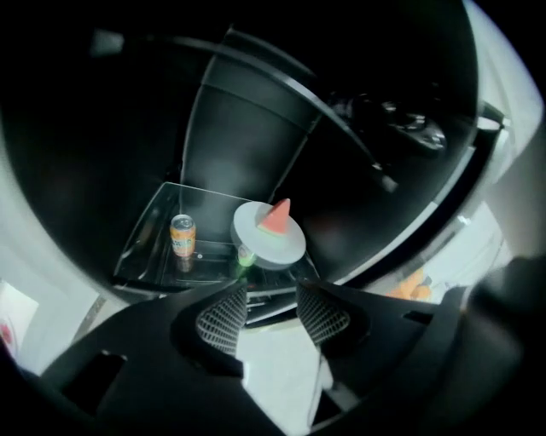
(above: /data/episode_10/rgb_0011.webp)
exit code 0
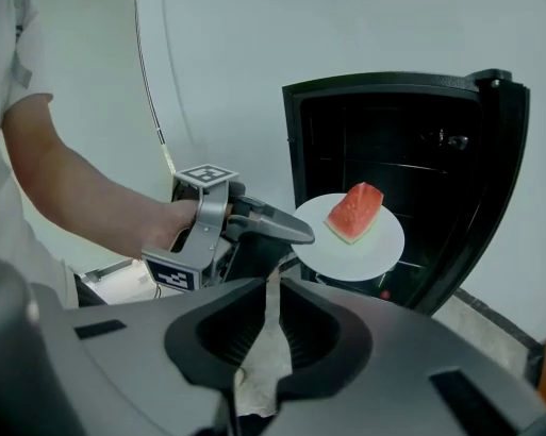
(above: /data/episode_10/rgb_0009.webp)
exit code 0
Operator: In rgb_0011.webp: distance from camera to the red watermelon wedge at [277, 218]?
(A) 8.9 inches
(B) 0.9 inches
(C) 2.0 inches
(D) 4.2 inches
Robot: A
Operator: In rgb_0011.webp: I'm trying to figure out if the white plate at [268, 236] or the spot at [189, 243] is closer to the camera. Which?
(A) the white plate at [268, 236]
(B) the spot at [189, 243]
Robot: A
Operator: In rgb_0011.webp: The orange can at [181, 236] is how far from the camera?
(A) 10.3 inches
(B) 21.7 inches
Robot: A
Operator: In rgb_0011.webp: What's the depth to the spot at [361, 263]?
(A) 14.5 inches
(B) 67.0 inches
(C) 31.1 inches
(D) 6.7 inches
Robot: D
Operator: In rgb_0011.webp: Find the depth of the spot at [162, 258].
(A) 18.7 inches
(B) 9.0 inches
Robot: B
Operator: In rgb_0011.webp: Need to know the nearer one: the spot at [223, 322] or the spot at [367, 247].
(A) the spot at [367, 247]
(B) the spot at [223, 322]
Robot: B
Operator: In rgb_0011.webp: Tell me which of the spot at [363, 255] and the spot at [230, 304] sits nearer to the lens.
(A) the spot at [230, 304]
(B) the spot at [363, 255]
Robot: A
